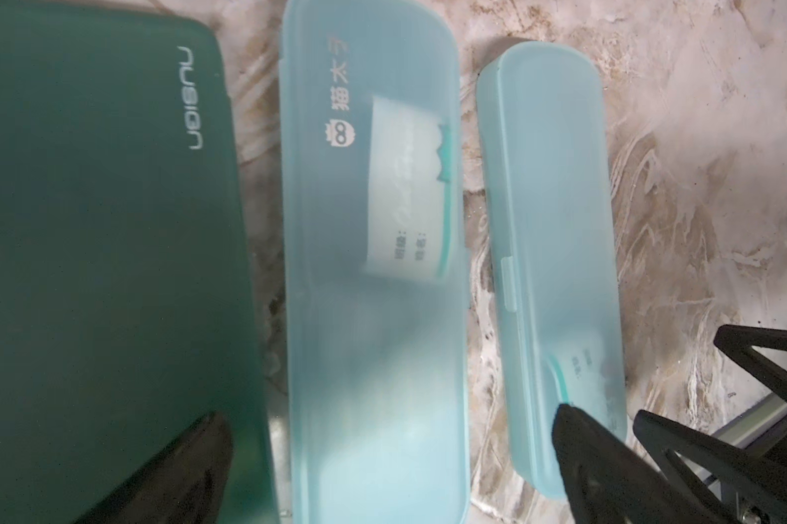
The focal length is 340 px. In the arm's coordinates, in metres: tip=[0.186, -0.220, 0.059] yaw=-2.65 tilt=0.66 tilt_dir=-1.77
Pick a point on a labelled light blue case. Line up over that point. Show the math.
Labelled light blue case: pixel (376, 263)
Where the gripper would land: (354, 385)
Error right in the picture ≈ 0.007 m
Error up in the picture ≈ 0.041 m
Picture right, in the arm's axes = (cos(yaw), sin(yaw)) = (cos(-2.65), sin(-2.65)) = (-0.882, -0.472)
Picture up, in the arm's axes = (-sin(yaw), cos(yaw)) = (0.472, -0.882)
Move = error right * picture right + error up * picture up = 0.007 * (-0.882, -0.472) + 0.041 * (0.472, -0.882) = (0.013, -0.039) m
Target = tip + move = (0.186, -0.220) + (0.013, -0.039) = (0.199, -0.259) m
Length of the move = sqrt(0.013^2 + (-0.039)^2) = 0.041 m
Already lined up (within 0.02 m)? 0.041 >= 0.02, so no
